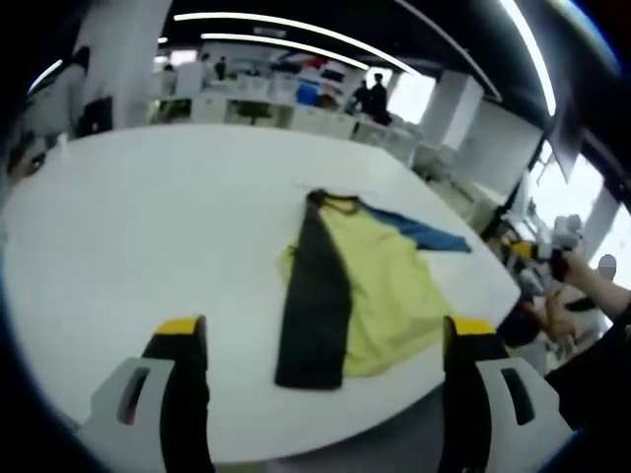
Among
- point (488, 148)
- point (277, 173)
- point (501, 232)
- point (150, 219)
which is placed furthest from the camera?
point (488, 148)

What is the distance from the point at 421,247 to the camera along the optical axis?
52.0cm

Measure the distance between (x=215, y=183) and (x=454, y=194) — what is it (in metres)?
4.762

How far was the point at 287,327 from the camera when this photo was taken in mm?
265

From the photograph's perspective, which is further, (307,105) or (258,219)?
(307,105)

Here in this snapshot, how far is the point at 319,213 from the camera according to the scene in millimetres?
476

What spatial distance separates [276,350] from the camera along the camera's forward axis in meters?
0.244

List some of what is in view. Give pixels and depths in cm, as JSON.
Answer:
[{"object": "white table", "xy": [148, 228], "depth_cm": 31.1}, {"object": "dark grey sleeve", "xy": [315, 296], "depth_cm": 31.6}, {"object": "blue sleeve", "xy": [429, 235], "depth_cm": 58.5}]

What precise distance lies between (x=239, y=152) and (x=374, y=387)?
2.494 ft

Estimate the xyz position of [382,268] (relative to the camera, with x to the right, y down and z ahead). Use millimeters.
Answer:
(118, 77, 408)

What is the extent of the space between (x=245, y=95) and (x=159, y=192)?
6.871 ft

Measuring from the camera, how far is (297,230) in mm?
443

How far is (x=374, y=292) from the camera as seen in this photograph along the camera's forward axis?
35.0 cm

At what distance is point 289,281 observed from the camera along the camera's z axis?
32.5 centimetres

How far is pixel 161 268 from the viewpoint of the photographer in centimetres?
26.7

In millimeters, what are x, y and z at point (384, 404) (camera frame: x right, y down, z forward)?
(85, 244, 209)

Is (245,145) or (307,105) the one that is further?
(307,105)

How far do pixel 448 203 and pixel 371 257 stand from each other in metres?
3.629
